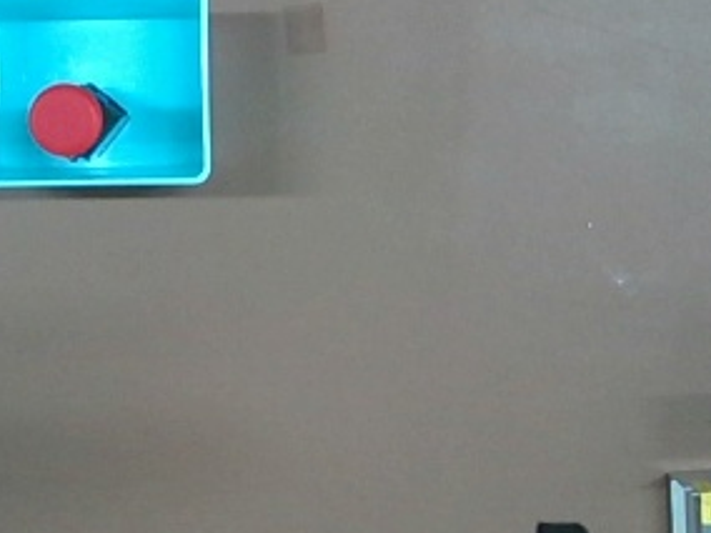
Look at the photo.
Query: Tell me how far into the scene the spot at pixel column 309, row 331 sits, measured from the camera.
A: 83 inches
B: 23 inches
C: 44 inches
D: 157 inches
Result: B: 23 inches
Query: need distance the spot at pixel column 309, row 331 to the spot at pixel column 216, row 3
A: 5 inches
B: 1 inch
C: 3 inches
D: 8 inches
Result: D: 8 inches
Query: What's the depth to the spot at pixel column 301, row 436?
A: 24 inches
B: 54 inches
C: 36 inches
D: 16 inches
Result: A: 24 inches
